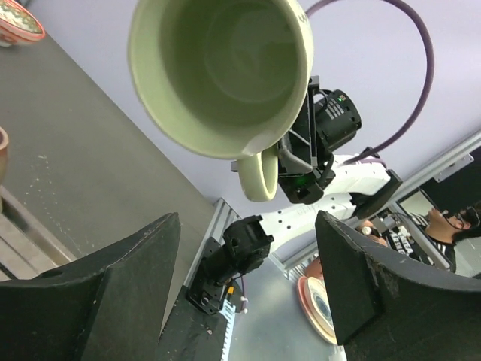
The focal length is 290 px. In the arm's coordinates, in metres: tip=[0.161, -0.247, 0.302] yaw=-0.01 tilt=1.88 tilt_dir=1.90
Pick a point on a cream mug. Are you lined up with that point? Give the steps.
Cream mug: pixel (221, 67)
Where the gripper would land, going straight down: below the picture
Error right in the picture ≈ -0.062 m
Error up in the picture ≈ 0.082 m
Picture right, in the arm's axes = (cos(yaw), sin(yaw)) = (cos(-0.01), sin(-0.01)) = (1.000, -0.010)
Picture up, in the arm's axes = (-sin(yaw), cos(yaw)) = (0.010, 1.000)
Move = error right × picture right + error up × picture up = -0.062 × (1.000, -0.010) + 0.082 × (0.010, 1.000) = (-0.061, 0.083) m
Target = tip + move = (0.161, -0.247) + (-0.061, 0.083) = (0.100, -0.164) m
Distance to move = √((-0.061)² + 0.083²) = 0.103 m
Lined up (within 0.02 m)? 0.103 ≥ 0.02, so no
